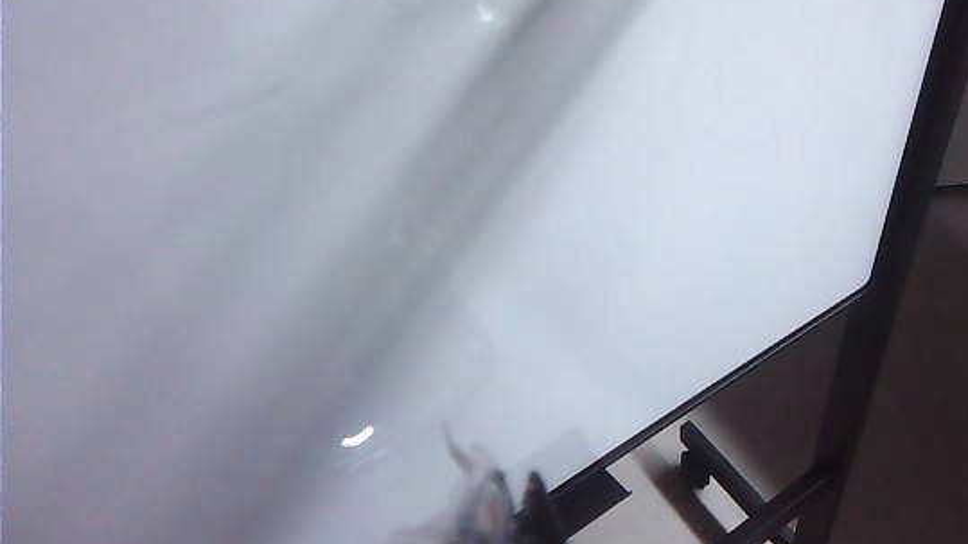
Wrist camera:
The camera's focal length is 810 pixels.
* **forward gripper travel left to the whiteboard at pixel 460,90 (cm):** 28.3
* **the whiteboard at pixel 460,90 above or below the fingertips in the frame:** above
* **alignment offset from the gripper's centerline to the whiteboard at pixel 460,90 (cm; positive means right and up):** (-5.3, -6.7)
